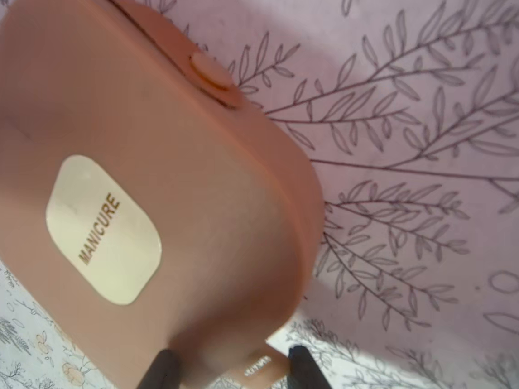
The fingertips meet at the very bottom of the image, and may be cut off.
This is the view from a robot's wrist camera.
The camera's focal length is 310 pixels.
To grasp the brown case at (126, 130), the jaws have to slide left.
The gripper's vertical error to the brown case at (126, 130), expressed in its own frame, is 67 millimeters up.
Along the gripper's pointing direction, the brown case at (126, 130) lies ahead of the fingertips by 14 millimeters.
